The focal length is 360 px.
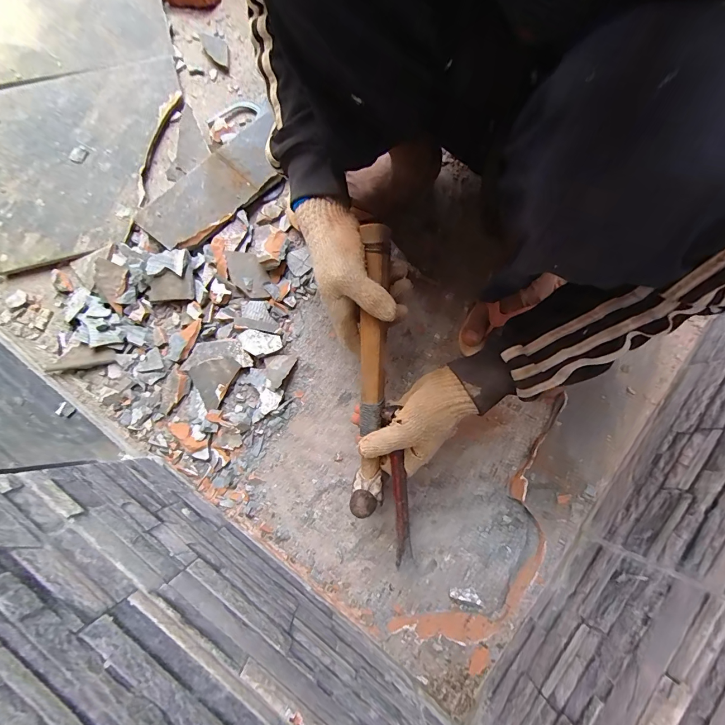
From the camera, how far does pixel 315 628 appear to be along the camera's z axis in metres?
0.361

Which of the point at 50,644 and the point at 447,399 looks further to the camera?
the point at 447,399

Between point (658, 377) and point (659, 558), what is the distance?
0.259 m

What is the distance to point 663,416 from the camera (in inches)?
17.98

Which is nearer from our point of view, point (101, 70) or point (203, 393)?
point (203, 393)

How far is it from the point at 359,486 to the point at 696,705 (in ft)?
0.959

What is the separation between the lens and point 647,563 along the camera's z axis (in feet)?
1.138

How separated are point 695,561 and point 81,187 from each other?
2.717 feet

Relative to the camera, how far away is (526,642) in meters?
0.404

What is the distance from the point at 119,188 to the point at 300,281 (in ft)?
0.950

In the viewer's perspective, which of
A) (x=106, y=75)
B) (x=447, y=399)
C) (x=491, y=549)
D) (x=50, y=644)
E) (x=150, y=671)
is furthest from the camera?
(x=106, y=75)

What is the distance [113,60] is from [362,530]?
0.808 metres

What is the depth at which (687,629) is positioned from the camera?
11.11 inches

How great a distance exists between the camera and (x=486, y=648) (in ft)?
1.392

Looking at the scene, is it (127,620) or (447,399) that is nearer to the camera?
(127,620)

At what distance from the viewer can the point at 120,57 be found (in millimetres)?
579

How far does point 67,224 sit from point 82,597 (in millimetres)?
497

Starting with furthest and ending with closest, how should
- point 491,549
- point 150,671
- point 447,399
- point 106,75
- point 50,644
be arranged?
point 106,75
point 491,549
point 447,399
point 150,671
point 50,644

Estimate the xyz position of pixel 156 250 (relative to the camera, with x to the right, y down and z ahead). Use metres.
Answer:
(-0.286, -0.155, 0.504)

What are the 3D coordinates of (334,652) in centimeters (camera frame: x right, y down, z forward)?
(-2.6, 27.7, 34.7)

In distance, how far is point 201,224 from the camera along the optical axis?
19.71 inches

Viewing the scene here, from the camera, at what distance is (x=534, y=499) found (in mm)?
460

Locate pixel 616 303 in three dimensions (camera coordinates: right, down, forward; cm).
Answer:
(22.1, -5.1, 31.5)
